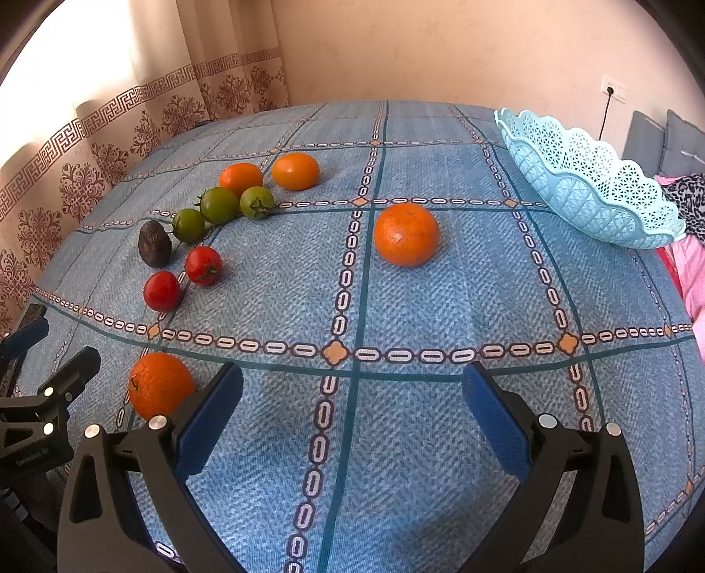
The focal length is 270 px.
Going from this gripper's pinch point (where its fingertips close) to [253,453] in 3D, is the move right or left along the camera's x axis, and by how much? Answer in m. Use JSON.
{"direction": "left", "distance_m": 0.044}

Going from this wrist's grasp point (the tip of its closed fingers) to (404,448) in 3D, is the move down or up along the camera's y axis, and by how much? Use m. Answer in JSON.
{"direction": "down", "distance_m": 0.030}

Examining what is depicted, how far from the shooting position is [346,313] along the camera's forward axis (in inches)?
5.70

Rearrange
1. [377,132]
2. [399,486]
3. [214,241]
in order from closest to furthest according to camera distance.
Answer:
[399,486]
[214,241]
[377,132]

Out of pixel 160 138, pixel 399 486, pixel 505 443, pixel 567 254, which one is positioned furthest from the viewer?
pixel 160 138

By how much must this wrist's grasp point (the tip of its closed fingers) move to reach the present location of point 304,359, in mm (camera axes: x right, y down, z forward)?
(-23, -2, 1)

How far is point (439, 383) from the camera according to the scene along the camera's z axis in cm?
11.4

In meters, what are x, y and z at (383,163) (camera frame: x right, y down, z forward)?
(0.033, -0.124, 0.244)

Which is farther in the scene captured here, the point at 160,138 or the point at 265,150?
the point at 160,138

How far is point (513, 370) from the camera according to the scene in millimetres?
109

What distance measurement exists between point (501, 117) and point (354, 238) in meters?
0.187

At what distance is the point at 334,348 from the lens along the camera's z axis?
13.2 centimetres

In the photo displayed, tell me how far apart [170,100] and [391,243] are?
0.747 metres

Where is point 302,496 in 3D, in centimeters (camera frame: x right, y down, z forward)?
(-2.0, 8.6, 8.8)

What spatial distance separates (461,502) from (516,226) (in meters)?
0.178

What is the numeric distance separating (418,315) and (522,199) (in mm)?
151

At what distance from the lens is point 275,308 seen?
151mm

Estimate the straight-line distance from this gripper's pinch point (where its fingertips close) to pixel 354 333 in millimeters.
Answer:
16

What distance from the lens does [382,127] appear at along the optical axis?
1.047ft

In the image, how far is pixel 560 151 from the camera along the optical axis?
0.211 metres

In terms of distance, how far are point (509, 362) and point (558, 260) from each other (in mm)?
88

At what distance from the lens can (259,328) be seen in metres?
0.144

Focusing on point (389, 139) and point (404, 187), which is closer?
point (404, 187)

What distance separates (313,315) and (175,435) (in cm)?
9.7

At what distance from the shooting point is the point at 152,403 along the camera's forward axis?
9.2 centimetres

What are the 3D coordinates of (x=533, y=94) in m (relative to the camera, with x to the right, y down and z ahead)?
(0.780, -0.827, 0.718)
